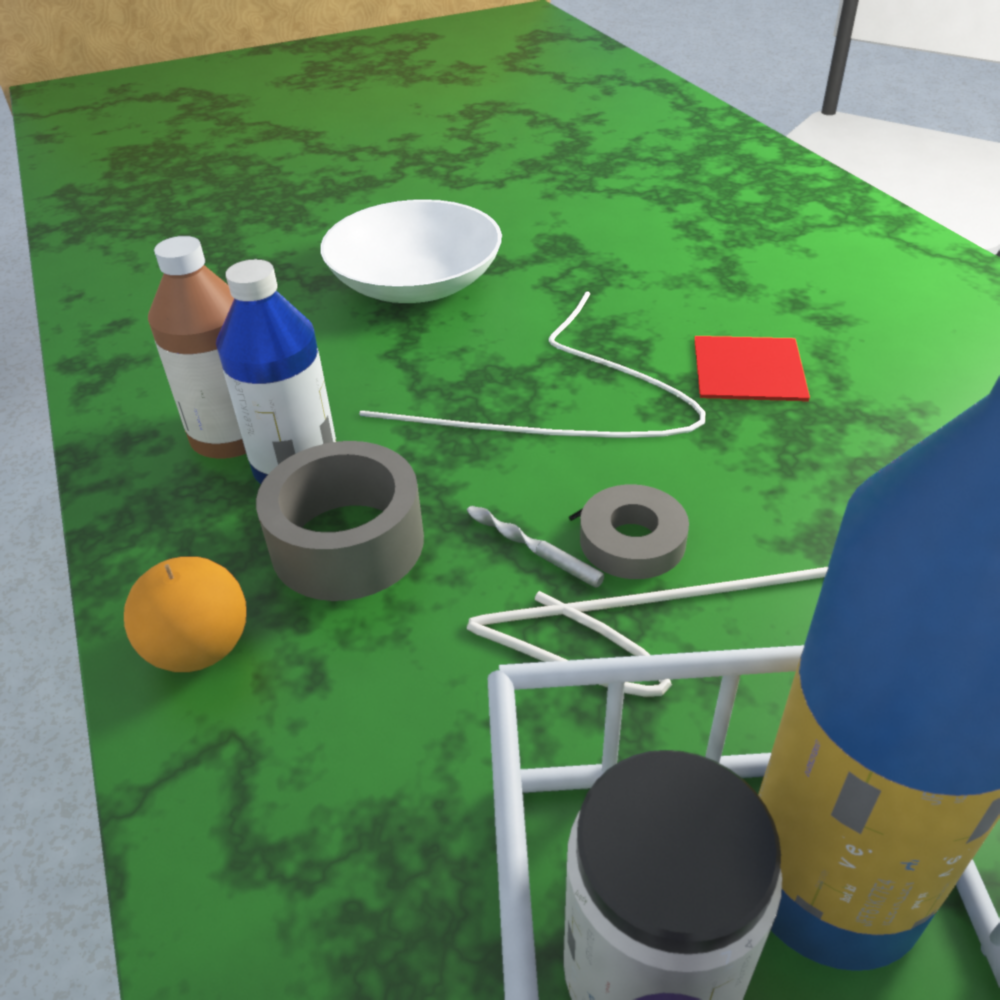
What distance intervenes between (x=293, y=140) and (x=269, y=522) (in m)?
0.754

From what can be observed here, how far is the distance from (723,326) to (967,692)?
1.908 feet

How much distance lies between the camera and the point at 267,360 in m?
0.603

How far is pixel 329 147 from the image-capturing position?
3.758ft

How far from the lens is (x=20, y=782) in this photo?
1.301 metres

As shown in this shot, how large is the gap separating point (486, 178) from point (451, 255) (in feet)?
0.641

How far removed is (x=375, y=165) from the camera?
1101 mm

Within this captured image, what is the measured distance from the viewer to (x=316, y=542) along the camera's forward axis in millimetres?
570

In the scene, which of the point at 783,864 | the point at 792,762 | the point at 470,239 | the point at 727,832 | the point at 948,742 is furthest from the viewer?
the point at 470,239

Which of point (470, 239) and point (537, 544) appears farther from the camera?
point (470, 239)

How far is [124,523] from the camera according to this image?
65.9cm

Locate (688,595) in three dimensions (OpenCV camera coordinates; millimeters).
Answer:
(120, 61, 587)

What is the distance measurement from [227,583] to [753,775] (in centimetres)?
31.4

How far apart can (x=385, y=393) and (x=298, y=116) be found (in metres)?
0.648

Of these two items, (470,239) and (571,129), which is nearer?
(470,239)

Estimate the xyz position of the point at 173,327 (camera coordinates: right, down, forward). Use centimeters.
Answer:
(-22.4, -11.8, 63.3)

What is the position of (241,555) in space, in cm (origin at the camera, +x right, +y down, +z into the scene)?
(-17.6, 3.8, 63.2)

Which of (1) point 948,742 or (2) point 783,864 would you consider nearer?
(1) point 948,742

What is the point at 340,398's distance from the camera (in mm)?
760

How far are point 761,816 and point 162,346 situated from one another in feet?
1.655

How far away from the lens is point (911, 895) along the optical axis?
1.216 ft

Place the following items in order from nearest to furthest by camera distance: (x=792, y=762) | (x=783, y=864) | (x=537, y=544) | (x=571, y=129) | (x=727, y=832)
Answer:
(x=727, y=832) < (x=792, y=762) < (x=783, y=864) < (x=537, y=544) < (x=571, y=129)

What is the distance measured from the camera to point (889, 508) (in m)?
0.287
